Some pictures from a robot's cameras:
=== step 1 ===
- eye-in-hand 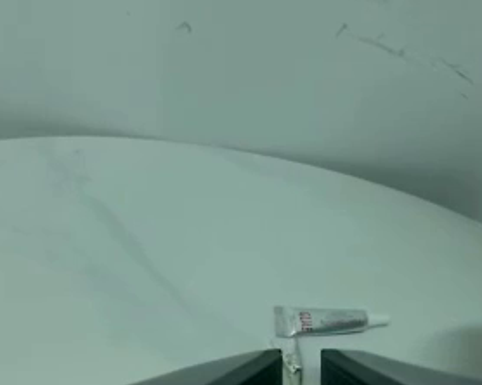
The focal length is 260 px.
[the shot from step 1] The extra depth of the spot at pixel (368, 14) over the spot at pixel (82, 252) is 7.5 cm.
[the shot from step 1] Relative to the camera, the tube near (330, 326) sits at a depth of 13.6 cm.
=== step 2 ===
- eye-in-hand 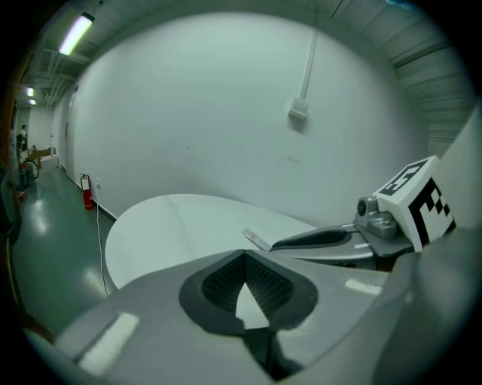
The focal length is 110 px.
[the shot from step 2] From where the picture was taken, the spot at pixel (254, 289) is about 8.5 cm away.
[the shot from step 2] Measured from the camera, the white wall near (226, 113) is 51.9 cm away.
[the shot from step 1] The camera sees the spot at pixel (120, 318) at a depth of 12.9 cm.
